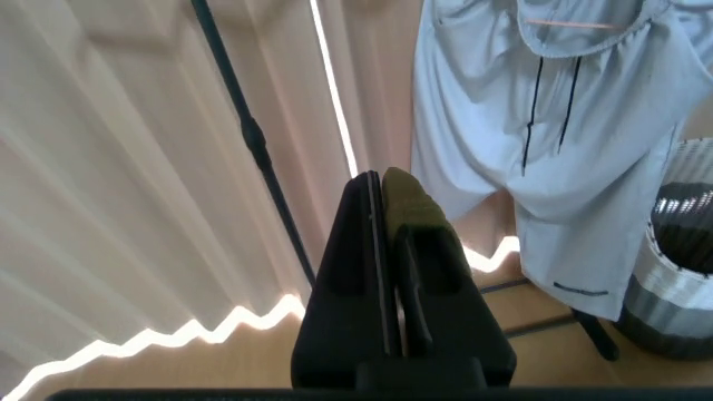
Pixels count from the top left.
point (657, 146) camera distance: 0.554 m
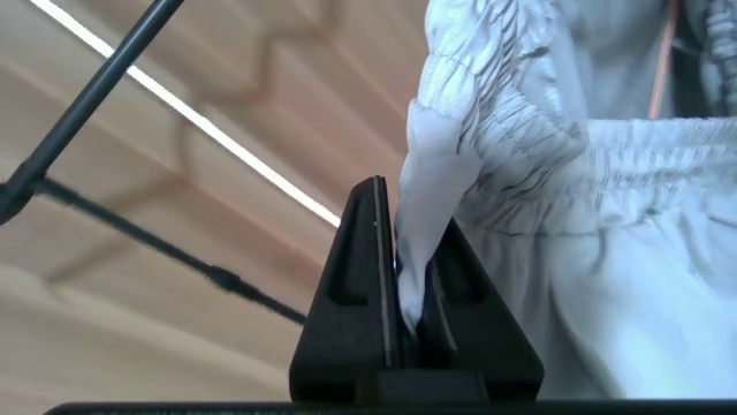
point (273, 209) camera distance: 0.829 m
